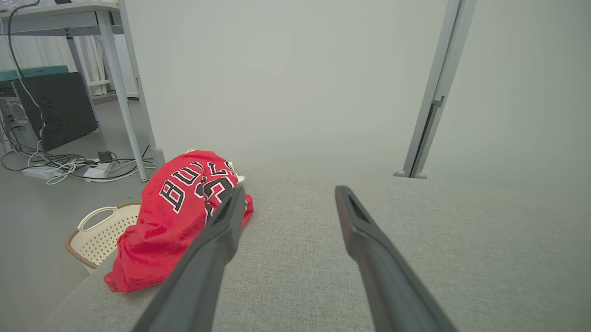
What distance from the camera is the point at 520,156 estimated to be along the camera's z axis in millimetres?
724

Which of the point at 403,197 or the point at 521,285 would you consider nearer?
the point at 521,285

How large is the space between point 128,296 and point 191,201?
0.12 metres

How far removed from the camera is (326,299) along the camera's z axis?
0.23 metres

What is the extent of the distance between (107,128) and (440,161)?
8.205 feet

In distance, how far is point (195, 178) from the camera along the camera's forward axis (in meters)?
0.32

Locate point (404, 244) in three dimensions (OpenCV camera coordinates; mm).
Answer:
(143, 90, 298)

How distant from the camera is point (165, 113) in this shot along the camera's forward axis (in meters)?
0.86

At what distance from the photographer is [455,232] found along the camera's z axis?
32.1cm

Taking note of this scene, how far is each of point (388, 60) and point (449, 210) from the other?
0.50 metres

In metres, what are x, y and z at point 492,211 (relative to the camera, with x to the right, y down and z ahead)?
(0.334, 0.059, 0.376)

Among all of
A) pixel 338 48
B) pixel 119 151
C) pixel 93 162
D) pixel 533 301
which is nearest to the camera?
pixel 533 301

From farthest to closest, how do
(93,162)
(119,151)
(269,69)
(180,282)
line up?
1. (119,151)
2. (93,162)
3. (269,69)
4. (180,282)

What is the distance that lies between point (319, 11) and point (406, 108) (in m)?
0.39

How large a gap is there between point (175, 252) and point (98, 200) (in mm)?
1144

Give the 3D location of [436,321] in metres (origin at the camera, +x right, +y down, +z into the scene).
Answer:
(0.032, 0.033, 0.050)

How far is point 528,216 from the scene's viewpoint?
363 mm

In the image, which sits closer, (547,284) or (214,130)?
(547,284)

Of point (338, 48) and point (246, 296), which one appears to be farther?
point (338, 48)

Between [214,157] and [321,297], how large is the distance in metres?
0.29

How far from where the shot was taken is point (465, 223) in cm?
34.0

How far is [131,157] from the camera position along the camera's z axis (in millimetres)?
1483

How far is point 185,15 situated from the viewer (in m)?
0.69
